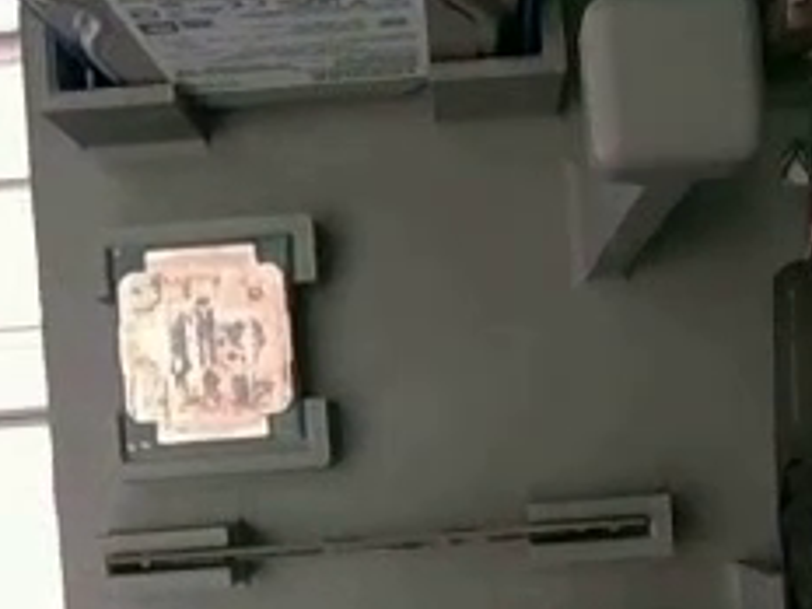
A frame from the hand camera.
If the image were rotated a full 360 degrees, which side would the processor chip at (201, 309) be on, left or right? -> Left.
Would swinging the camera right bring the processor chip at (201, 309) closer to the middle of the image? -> No.
